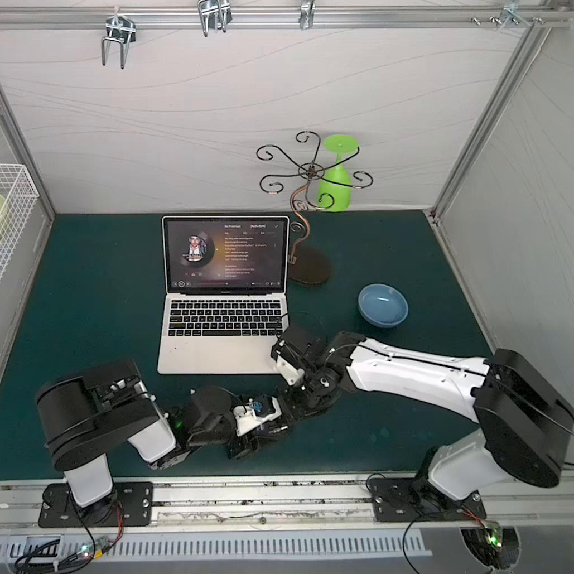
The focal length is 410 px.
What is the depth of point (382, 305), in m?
1.03
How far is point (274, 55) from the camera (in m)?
0.91
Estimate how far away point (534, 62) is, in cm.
89.8
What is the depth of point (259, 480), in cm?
78.4
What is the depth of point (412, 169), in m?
1.16
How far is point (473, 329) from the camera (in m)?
1.01
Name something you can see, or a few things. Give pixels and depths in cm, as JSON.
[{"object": "dark metal cup stand", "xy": [311, 266], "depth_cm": 109.9}, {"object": "aluminium base rail", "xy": [235, 503], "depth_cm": 76.3}, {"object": "metal hook", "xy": [512, 3], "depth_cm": 78.0}, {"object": "white vent grille strip", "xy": [22, 548], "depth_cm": 71.4}, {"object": "green plastic goblet", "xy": [334, 184], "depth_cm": 85.7}, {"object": "small metal hook", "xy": [306, 18], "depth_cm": 79.5}]
